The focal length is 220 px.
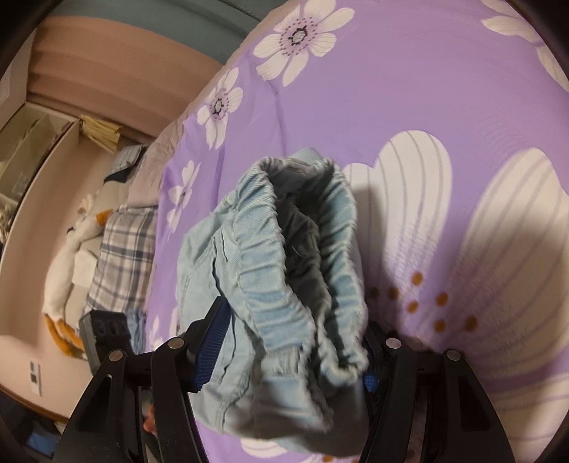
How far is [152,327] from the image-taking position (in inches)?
19.72

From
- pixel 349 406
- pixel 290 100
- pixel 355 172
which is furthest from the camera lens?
pixel 290 100

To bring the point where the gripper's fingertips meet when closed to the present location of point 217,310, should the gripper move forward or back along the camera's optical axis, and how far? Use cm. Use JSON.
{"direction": "back", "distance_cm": 2.4}

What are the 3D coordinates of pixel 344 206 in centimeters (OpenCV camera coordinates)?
(2.9, -1.8, 10.1)

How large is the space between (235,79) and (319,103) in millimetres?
365

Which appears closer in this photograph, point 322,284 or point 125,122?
point 322,284

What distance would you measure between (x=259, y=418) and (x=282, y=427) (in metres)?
0.014

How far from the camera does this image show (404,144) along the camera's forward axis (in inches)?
4.17

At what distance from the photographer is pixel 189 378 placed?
64 millimetres

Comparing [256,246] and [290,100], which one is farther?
[290,100]

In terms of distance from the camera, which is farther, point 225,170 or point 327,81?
point 225,170

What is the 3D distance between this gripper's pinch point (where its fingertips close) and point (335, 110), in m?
0.170

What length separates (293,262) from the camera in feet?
0.336

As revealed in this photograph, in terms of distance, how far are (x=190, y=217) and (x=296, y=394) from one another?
0.462m

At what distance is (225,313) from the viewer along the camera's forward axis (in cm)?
11.3

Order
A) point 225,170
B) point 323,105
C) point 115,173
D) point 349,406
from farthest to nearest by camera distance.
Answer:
point 115,173
point 225,170
point 323,105
point 349,406

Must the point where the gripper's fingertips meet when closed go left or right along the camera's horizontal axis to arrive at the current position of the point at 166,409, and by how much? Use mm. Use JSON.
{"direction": "left", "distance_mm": 35}

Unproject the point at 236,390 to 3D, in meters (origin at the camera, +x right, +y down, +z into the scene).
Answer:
(-0.027, 0.081, 0.101)

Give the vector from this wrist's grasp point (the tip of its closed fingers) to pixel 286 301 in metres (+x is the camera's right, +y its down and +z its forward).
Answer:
(0.000, -0.015, -0.046)

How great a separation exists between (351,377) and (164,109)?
170.4 centimetres

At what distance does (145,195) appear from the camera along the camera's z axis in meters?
0.861

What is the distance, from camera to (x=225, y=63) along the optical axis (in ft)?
3.098

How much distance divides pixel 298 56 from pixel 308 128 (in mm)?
225

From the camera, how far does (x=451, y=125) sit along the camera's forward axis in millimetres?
82

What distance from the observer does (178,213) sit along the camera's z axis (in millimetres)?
614

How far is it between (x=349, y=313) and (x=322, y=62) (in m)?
0.313

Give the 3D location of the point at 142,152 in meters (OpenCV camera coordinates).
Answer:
(-0.992, -0.643, 1.205)
